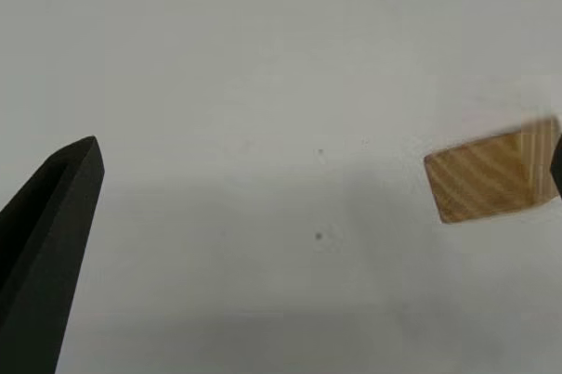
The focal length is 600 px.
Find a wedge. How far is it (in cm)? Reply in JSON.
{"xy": [492, 174], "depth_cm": 20.2}
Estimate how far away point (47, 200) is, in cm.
10.1
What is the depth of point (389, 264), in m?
0.209
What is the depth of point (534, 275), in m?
0.208
